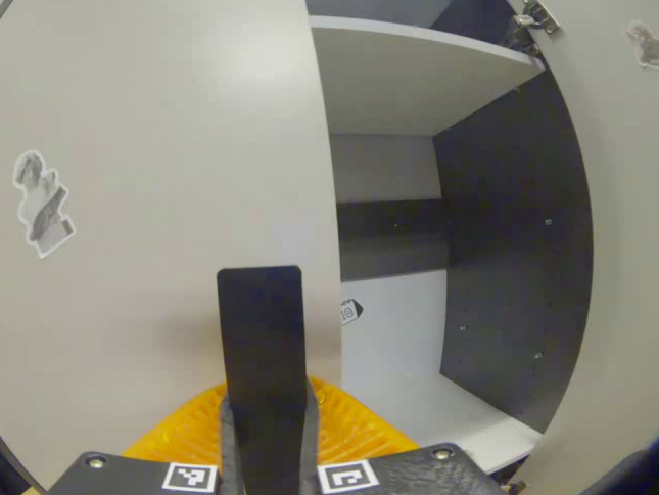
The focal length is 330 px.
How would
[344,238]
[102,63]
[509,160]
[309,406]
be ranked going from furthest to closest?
[344,238]
[509,160]
[102,63]
[309,406]

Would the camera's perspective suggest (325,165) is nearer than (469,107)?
Yes

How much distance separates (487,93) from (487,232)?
0.683 ft

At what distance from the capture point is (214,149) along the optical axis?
16.6 cm

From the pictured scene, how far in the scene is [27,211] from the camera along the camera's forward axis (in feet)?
0.45

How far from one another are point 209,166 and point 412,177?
42.3 centimetres

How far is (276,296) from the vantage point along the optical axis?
0.346 ft

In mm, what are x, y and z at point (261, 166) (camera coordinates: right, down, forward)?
(-37, -51, 172)

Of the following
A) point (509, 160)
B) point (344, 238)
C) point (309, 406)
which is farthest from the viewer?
point (344, 238)

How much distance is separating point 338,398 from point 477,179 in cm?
41.7

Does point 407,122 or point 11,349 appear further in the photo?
point 407,122

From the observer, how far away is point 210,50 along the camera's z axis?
0.16 metres

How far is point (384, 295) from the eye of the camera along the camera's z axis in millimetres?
527

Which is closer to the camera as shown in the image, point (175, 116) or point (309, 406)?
point (309, 406)

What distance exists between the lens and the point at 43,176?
140 millimetres

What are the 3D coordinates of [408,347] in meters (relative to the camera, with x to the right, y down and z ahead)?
(0.142, 0.195, 0.535)

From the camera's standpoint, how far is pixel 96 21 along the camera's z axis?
5.43 inches

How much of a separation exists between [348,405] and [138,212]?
5.97 inches

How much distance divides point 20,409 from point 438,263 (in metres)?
0.59

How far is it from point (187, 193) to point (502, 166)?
1.242ft

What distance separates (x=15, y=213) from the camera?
13.6cm

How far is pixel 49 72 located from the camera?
133 mm

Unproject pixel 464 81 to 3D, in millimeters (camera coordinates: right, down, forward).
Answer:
(164, -203, 304)
